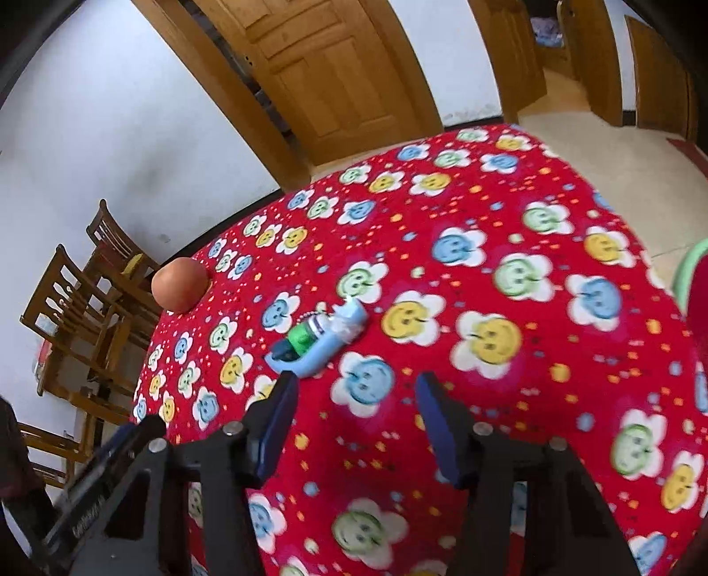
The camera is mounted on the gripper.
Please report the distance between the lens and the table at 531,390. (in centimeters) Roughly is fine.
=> 11 centimeters.
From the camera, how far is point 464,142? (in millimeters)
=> Depth: 239 millimeters.
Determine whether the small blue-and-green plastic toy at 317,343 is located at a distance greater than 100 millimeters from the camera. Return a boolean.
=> true
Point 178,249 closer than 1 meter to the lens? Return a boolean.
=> false
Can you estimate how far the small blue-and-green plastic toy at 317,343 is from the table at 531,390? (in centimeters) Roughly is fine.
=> Estimated: 12 centimeters.
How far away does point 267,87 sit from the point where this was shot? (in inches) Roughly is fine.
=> 47 inches or so.
